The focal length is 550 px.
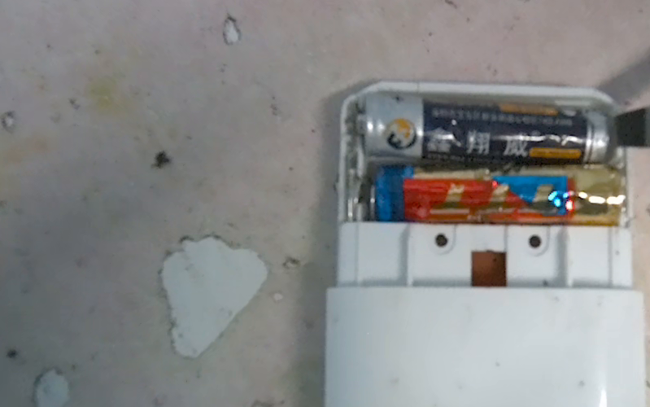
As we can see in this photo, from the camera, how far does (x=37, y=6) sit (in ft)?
0.421

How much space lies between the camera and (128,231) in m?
0.116

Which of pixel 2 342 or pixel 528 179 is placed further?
pixel 2 342

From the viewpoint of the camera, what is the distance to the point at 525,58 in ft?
0.349

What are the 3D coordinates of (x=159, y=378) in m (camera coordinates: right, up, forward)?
(-0.028, -0.030, 0.110)

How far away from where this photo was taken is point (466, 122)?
0.096 meters

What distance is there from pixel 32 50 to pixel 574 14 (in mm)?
105

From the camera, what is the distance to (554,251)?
3.42 inches

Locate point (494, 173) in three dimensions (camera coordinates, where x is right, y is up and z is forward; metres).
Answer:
(0.029, 0.005, 0.091)

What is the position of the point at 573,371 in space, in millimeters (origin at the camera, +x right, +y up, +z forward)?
(39, -25, 79)

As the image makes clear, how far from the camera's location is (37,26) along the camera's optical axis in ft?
0.418

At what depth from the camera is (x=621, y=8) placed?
0.104 m

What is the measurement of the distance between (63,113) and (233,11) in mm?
36

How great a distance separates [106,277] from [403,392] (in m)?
0.061

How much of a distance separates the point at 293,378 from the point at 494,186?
49 mm

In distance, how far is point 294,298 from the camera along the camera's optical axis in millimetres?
107

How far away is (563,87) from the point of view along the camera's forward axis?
0.098 meters

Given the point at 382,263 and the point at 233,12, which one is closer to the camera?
the point at 382,263

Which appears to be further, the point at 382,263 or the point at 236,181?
the point at 236,181

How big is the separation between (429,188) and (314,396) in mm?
42

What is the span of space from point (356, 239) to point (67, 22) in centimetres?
7.1
